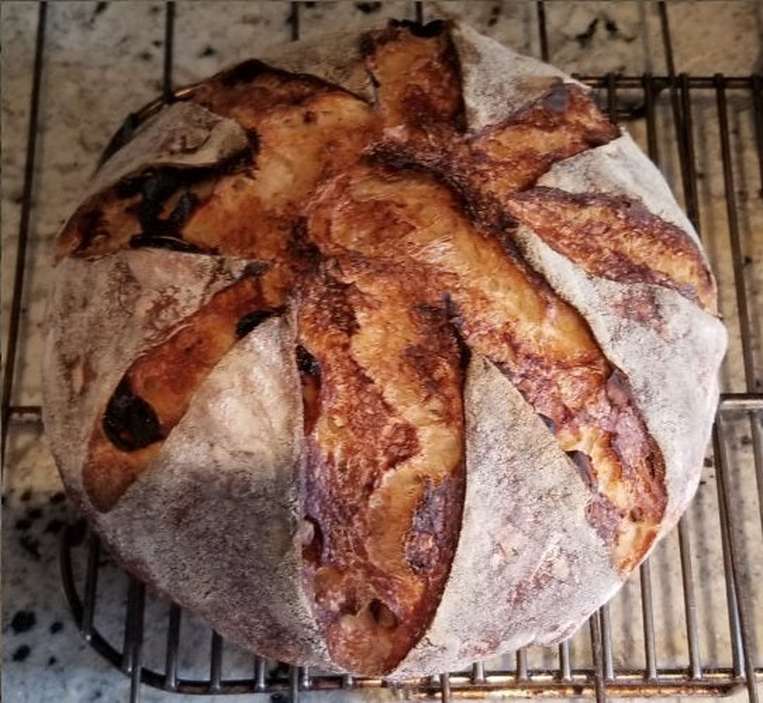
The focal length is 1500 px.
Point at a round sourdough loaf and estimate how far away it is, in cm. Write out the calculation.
Pixel: (383, 350)
Endpoints: (51, 344), (715, 361)
Size in pixels = √((715 − 51)² + (361 − 344)²) = 664 px
True size ≈ 23.0 cm
Distance = focal length × true size ÷ size in pixels = 1500 × 23.0 ÷ 664 = 52.0 cm
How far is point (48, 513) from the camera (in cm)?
66.6
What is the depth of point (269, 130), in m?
0.540
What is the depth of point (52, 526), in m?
0.665
